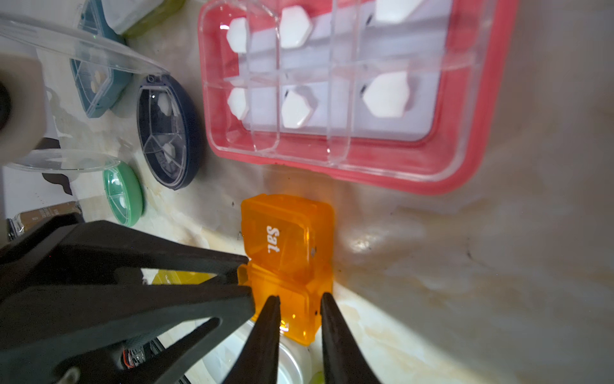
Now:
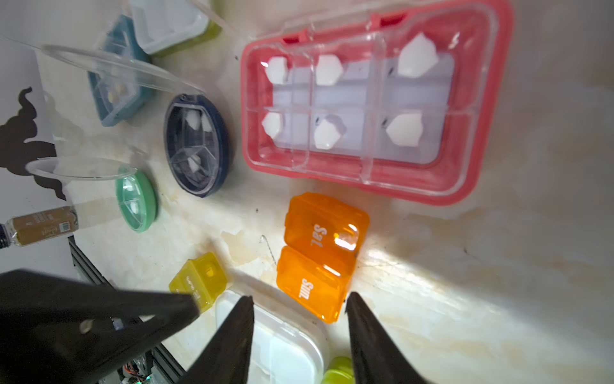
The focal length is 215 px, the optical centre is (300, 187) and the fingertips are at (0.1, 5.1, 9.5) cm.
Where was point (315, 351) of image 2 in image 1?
[293, 366]
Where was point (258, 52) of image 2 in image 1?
[214, 13]
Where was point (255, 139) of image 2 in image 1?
[222, 122]
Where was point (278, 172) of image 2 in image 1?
[244, 158]
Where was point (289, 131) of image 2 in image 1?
[256, 110]
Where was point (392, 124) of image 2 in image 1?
[370, 90]
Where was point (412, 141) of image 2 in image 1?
[395, 111]
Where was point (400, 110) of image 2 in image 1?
[380, 70]
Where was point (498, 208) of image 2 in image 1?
[510, 199]
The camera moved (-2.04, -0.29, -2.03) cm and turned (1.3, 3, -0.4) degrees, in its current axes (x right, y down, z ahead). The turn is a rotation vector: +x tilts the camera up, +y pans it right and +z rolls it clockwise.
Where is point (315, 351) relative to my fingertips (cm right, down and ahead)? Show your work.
In image 1: (293, 366)
Lens distortion: small
Corrected for the turn = (293, 366) rotated by (-1.3, -3, 0.4) degrees = (280, 375)
Disparity in x = 280 − 315 = -35 px
Pixels from centre = 280 − 300 = -20 px
Depth = (focal length × move right − pixels from centre × move ahead) ÷ disparity = (215 × (-2.04) − (-20) × (-2.03)) ÷ (-35) = (-438.6 − 40.6) ÷ (-35) = -479.2 ÷ (-35) = 13.7 cm
Right of the camera ≈ 0.9 cm
Down from the camera ≈ 9.8 cm
From the fingertips = (right, down, depth) − fingertips = (0.9, 9.8, 13.7) − (0.1, 5.1, 9.5) = (0.8, 4.7, 4.2) cm
Is that point where the fingertips would close? no
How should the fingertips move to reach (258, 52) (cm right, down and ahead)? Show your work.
In image 1: (214, 13)
Lens distortion: small
Corrected for the turn = (214, 13) rotated by (-1.3, -3, 0.4) degrees = (204, 17)
Disparity in x = 204 − 258 = -54 px
Pixels from centre = 204 − 300 = -96 px
Depth = (focal length × move right − pixels from centre × move ahead) ÷ disparity = (215 × (-2.04) − (-96) × (-2.03)) ÷ (-54) = (-438.6 − 194.88) ÷ (-54) = -633.48 ÷ (-54) = 11.7 cm
Right of the camera ≈ -2.3 cm
Down from the camera ≈ -6.8 cm
From the fingertips = (right, down, depth) − fingertips = (-2.3, -6.8, 11.7) − (0.1, 5.1, 9.5) = (-2.4, -11.9, 2.2) cm
Is that point where the fingertips would close? no
